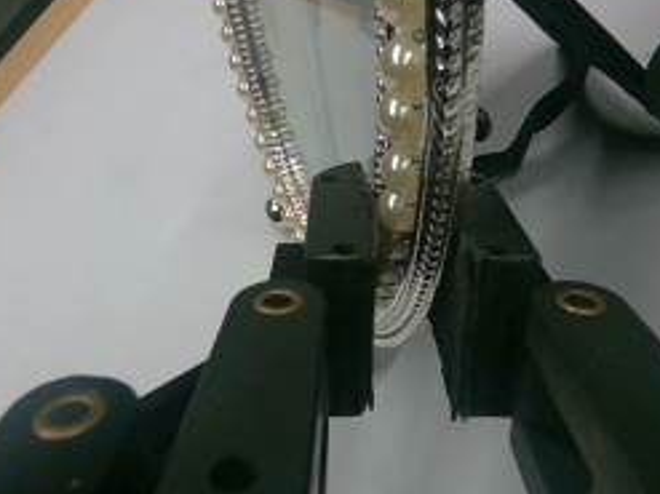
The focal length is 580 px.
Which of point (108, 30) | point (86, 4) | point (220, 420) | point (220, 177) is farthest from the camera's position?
point (86, 4)

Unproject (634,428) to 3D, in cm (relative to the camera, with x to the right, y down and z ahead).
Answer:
(2.9, 1.8, 5.4)

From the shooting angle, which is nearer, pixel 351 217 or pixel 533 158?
pixel 351 217

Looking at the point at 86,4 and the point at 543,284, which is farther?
the point at 86,4

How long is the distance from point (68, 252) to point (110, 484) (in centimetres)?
20.1

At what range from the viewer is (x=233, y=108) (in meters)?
0.245

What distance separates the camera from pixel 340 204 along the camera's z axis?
0.097m

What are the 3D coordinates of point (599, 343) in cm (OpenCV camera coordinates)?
(3.2, 1.1, 6.7)

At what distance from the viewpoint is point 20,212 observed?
10.56 inches

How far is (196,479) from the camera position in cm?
5.2

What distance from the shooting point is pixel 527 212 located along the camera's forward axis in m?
0.162

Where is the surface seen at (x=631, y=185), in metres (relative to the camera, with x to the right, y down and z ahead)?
(0.082, -0.017, 0.153)

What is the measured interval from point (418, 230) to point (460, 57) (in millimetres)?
27

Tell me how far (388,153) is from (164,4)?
0.930 feet

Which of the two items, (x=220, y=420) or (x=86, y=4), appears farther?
(x=86, y=4)

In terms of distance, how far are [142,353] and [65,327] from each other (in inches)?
1.64

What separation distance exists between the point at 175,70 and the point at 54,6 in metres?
0.226

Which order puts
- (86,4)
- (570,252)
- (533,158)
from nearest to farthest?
(570,252), (533,158), (86,4)

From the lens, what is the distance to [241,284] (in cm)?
19.2

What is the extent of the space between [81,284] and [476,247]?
18.3cm

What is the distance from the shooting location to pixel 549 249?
154 millimetres

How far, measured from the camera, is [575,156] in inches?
6.51

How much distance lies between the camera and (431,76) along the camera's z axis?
0.246 ft
